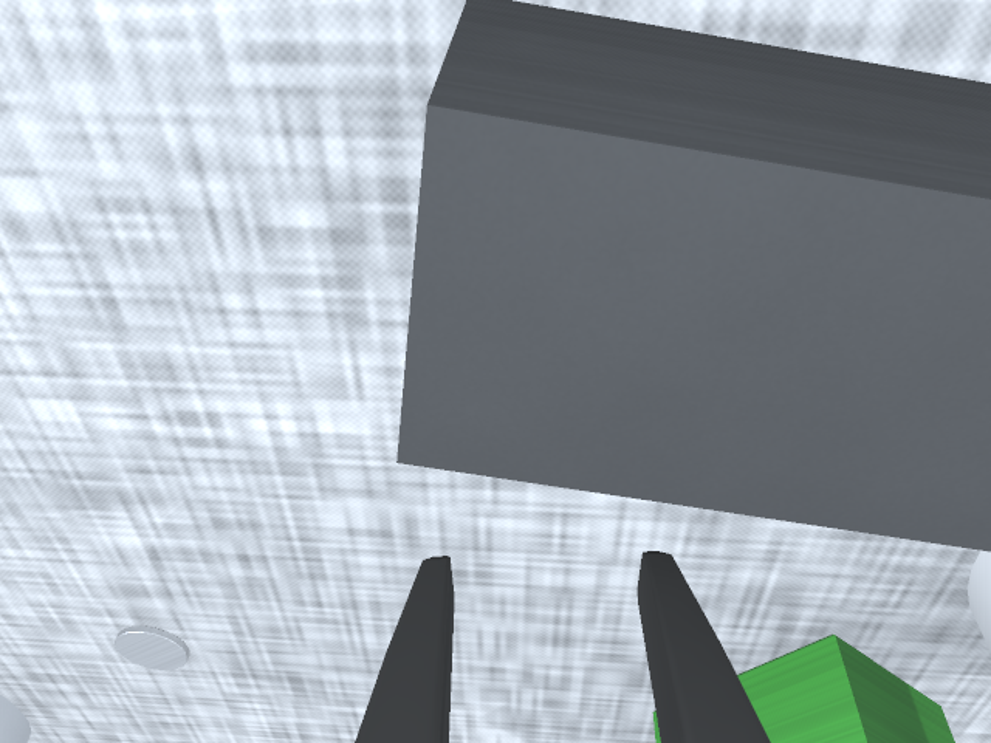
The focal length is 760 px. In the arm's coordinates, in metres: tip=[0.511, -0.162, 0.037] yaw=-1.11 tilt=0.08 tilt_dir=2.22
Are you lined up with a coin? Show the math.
Coin: at (152, 647)
Where the gripper would land: (548, 435)
Error right in the image ≈ -0.108 m
Error up in the image ≈ -0.086 m
Image right, in the arm's axes = (cos(yaw), sin(yaw)) = (cos(-1.11), sin(-1.11)) = (0.445, -0.896)
Image up, in the arm's axes = (-sin(yaw), cos(yaw)) = (0.896, 0.445)
Move = error right * image right + error up * image up = -0.108 * (0.445, -0.896) + (-0.086) * (0.896, 0.445) = (-0.125, 0.058) m
New position = tip + move = (0.511, -0.162) + (-0.125, 0.058) = (0.386, -0.104) m
Length of the move = sqrt((-0.125)^2 + 0.058^2) = 0.138 m
Lined up (within 0.02 m)? 0.138 >= 0.02, so no
